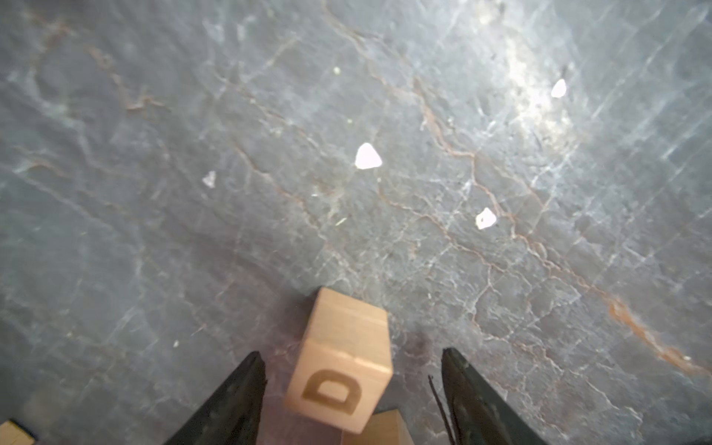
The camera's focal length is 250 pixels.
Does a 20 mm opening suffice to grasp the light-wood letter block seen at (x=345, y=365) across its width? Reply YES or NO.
NO
